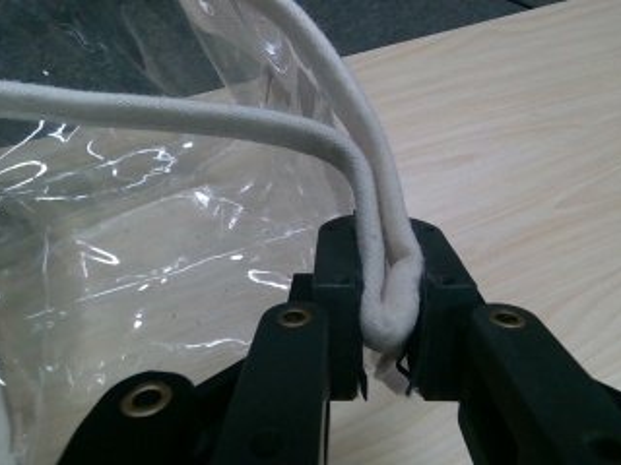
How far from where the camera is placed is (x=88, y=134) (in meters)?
0.307

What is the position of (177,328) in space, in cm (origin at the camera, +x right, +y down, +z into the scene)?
(-8.0, 5.8, 26.2)

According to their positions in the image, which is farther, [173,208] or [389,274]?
[173,208]

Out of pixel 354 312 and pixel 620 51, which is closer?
pixel 354 312

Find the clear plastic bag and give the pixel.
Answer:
(123,252)

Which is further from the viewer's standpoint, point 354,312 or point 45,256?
point 45,256

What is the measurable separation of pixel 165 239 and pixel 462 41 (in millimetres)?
279

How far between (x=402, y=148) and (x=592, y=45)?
0.200 m

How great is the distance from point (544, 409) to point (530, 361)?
0.033 ft

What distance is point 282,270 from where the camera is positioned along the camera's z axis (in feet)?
0.886

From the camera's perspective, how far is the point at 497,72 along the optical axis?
0.327m

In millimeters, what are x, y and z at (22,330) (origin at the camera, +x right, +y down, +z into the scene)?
(-173, 59, 265)

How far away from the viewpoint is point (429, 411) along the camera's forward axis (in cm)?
23.6

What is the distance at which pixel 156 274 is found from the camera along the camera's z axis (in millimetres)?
273

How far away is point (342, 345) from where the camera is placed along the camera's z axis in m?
0.080

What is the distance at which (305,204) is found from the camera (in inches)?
11.22

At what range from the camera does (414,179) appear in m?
0.292

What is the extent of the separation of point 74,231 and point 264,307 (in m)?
0.135
